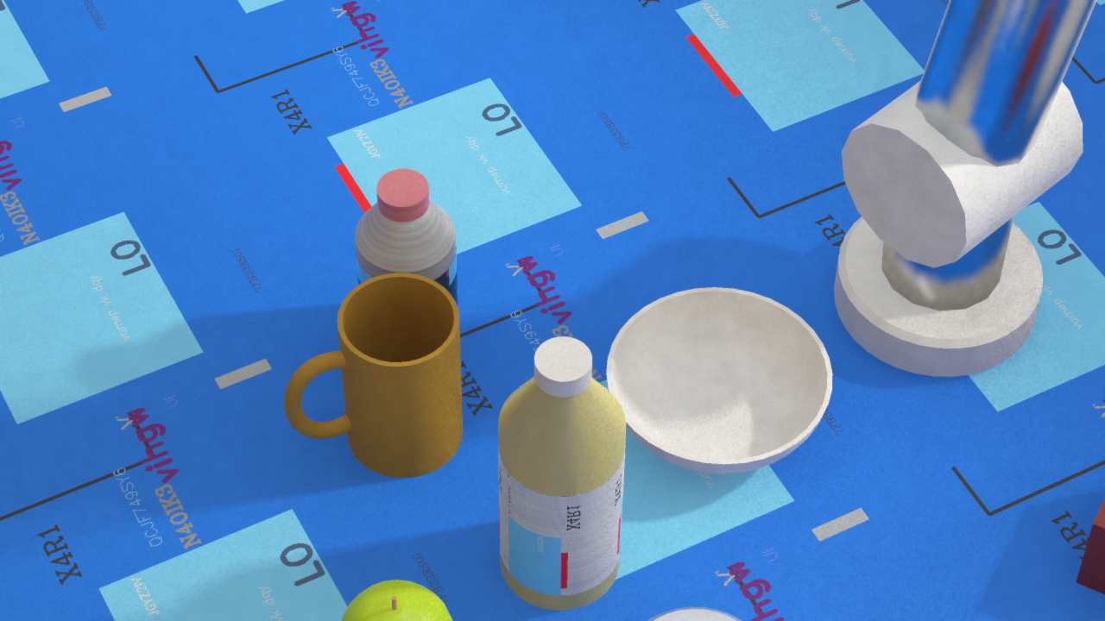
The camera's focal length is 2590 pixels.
**Question:** In the actual world, the bowl @ 719,379 is how far from the bottle @ 561,481? A rough figure will do.
**Answer:** 0.2 m

**Question:** Guess how far the mug @ 392,398 is from the lens. A rough figure will do.
**Answer:** 1.5 m

**Question:** What is the distance between the spot at 596,406 and the spot at 634,379, measured point to point? A rough figure will do.
**Answer:** 0.2 m

**Question:** What's the camera depth reading for the bowl @ 719,379? A rough figure will do.
**Answer:** 1.6 m

**Question:** For this image, determine the depth of the bottle @ 561,481. A rough figure will do.
**Answer:** 1.4 m

**Question:** What is the Euclidean distance between the spot at 481,576 and the mug @ 392,398? A rough figure will do.
**Answer:** 0.1 m

**Question:** Say the depth of the spot at 897,222. A rough figure will do.
**Answer:** 1.5 m

